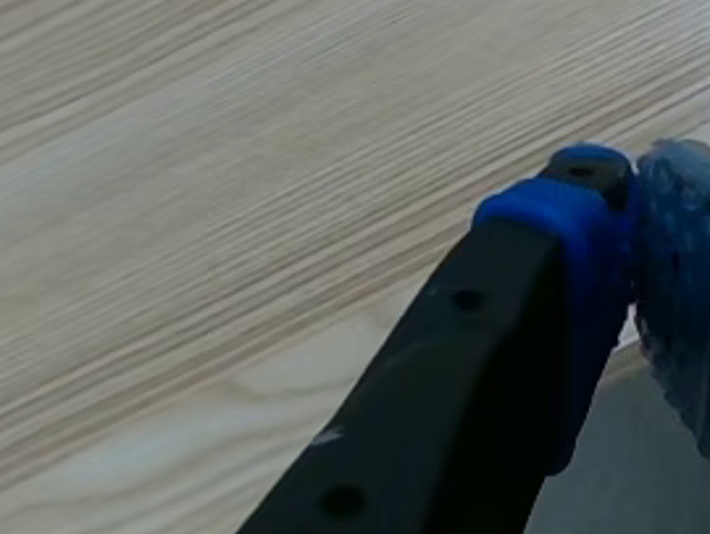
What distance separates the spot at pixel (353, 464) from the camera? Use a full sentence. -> Along the camera's viewing axis, the spot at pixel (353, 464) is 0.073 metres out.
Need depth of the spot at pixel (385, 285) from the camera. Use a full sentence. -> In this image, the depth of the spot at pixel (385, 285) is roughly 0.237 metres.
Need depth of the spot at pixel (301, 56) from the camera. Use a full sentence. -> From the lens, the spot at pixel (301, 56) is about 0.273 metres away.
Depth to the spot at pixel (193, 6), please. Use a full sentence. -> Along the camera's viewing axis, the spot at pixel (193, 6) is 0.294 metres out.
